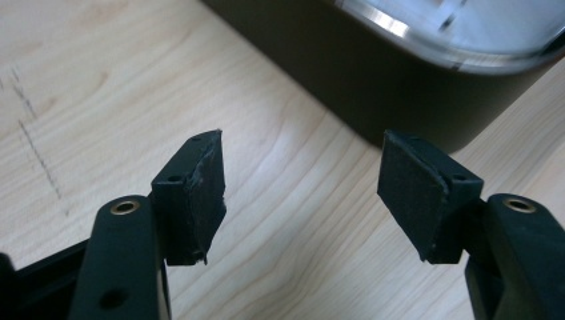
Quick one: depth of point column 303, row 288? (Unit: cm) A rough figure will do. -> 12 cm
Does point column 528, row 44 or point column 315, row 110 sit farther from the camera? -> Point column 315, row 110
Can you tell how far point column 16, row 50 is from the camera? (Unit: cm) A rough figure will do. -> 20 cm
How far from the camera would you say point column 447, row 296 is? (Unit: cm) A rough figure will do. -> 12 cm
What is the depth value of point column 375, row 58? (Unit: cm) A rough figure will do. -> 12 cm
